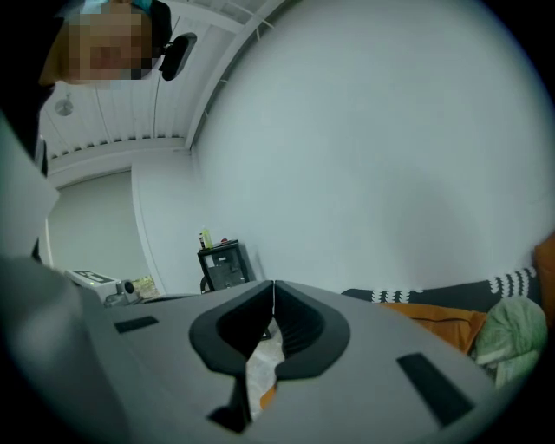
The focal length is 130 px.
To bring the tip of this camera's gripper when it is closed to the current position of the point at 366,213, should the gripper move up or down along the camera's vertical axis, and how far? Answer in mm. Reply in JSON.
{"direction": "up", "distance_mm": 66}

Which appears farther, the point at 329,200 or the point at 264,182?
the point at 264,182

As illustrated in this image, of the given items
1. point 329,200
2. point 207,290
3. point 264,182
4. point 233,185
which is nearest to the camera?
point 329,200

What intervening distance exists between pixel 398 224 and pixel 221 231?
5.760ft

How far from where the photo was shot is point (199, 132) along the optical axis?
1.681 m

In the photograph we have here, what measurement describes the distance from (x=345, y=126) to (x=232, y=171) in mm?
1013

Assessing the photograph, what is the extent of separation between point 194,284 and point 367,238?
2.151 metres

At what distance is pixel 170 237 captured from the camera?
1546 millimetres

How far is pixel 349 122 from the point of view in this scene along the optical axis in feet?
1.546

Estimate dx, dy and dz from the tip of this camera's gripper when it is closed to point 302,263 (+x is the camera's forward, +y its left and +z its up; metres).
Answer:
(0.744, -0.183, -0.263)

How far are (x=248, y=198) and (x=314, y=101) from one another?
840mm

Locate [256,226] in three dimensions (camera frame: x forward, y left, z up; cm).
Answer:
(110.9, 17.1, -8.7)

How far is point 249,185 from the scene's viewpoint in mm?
1057

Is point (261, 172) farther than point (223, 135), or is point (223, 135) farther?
point (223, 135)

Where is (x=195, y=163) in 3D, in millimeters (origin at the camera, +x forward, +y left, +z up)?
(1901, 1345, 887)

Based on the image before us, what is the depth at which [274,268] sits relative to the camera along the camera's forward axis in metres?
1.065

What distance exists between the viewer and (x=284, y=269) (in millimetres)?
977

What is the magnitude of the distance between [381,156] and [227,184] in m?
1.288

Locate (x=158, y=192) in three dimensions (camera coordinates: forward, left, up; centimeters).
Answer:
(151.8, 172.4, 35.8)

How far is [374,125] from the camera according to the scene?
0.407 m

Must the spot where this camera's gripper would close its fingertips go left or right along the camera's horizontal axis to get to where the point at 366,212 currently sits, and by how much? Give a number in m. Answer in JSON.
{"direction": "right", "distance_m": 0.415}

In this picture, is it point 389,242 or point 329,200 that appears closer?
point 389,242

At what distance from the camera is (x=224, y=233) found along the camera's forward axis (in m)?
1.618

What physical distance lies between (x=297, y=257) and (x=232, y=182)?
915 mm

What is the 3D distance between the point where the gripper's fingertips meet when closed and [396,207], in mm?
605

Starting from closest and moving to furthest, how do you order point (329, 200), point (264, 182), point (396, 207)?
point (396, 207) → point (329, 200) → point (264, 182)

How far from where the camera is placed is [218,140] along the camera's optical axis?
127.6 cm
